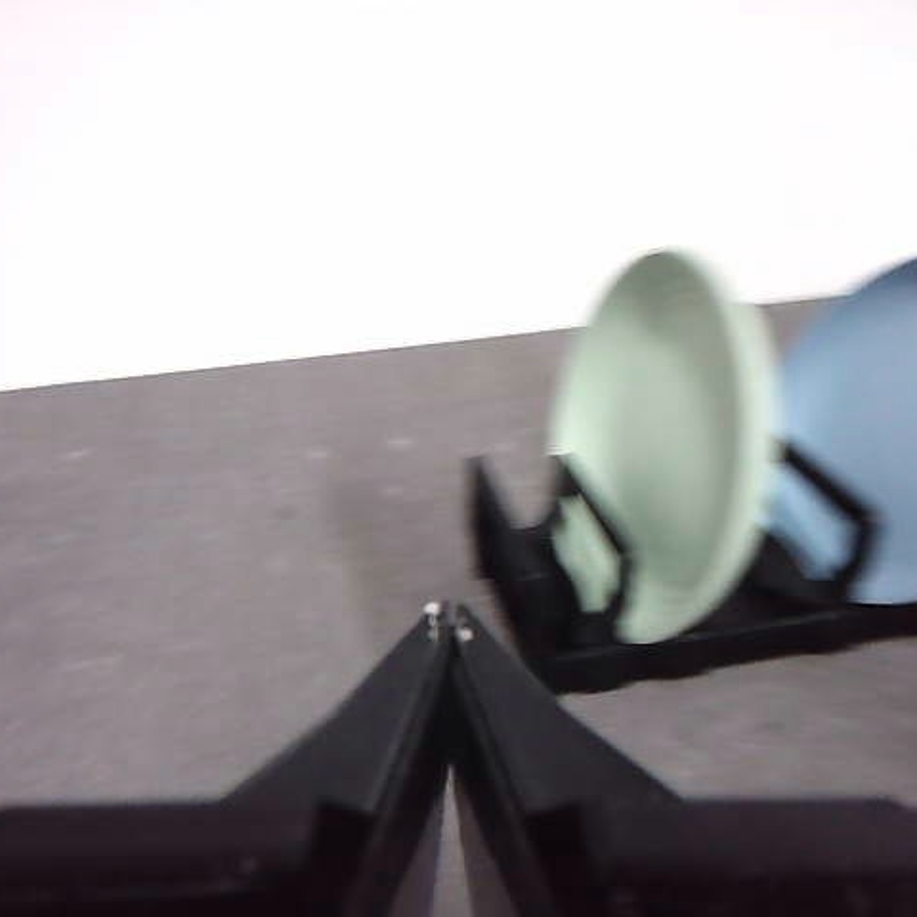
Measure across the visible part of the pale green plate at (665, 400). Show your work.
Real span ~ 18.8 cm
Edges: (663, 253), (663, 639)
Span in the image = 639 - 253 = 386 px
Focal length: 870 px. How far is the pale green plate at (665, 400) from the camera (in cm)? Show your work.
Depth = focal length * real span / span in the image = 870 * 18.8 / 386 = 42.4 cm
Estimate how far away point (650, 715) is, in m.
0.410
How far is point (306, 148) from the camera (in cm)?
72.7
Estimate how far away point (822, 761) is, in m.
0.380
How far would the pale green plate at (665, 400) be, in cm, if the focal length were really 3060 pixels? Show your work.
Depth = focal length * real span / span in the image = 3060 * 18.8 / 386 = 149.0 cm
